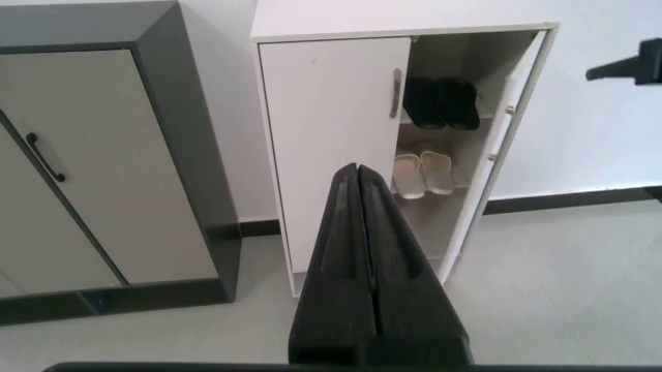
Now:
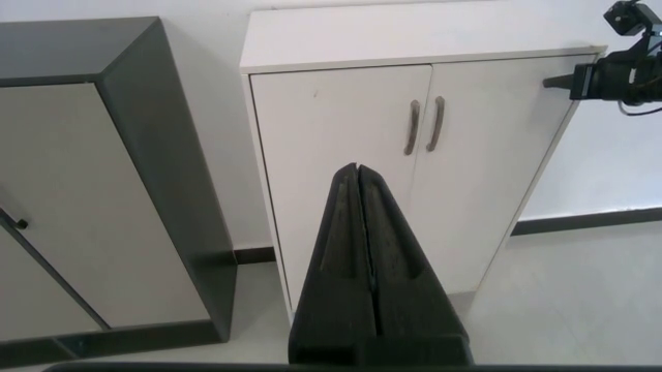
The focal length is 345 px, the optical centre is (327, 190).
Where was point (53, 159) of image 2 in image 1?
[92, 118]
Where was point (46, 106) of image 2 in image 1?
[90, 70]
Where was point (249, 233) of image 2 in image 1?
[254, 206]
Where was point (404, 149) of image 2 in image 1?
[390, 113]
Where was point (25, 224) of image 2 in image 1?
[63, 178]
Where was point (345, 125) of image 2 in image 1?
[339, 91]
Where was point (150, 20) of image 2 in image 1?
[170, 3]
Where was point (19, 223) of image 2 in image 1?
[58, 176]
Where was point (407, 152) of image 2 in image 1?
[391, 116]
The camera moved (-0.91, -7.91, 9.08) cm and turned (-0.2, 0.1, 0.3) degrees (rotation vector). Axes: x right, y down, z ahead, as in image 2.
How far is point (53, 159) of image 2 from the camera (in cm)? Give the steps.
Same point in image 1: (92, 118)
Lens distortion: small
Corrected for the turn = (92, 118) rotated by (0.2, -0.1, -0.3) degrees = (91, 118)
Disparity in y = 118 - 159 = -41 px
Pixels from centre = 118 - 190 = -72 px
Depth = (focal length · move down - pixels from centre · move ahead) / disparity = (345 · (-7.91) - (-72) · 9.08) / (-41) = (-2728.95 - (-653.76)) / (-41) = -2075.19 / (-41) = 50.6 cm
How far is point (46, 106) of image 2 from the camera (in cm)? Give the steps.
Same point in image 1: (90, 70)
Lens distortion: small
Corrected for the turn = (90, 70) rotated by (0.2, -0.1, -0.3) degrees = (88, 70)
Disparity in x = 88 - 46 = 42 px
Pixels from centre = 88 - 327 = -239 px
Depth = (focal length · move right - pixels from centre · move ahead) / disparity = (345 · (-0.91) - (-239) · 9.08) / 42 = (-313.95 - (-2170.12)) / 42 = 1856.17 / 42 = 44.2 cm
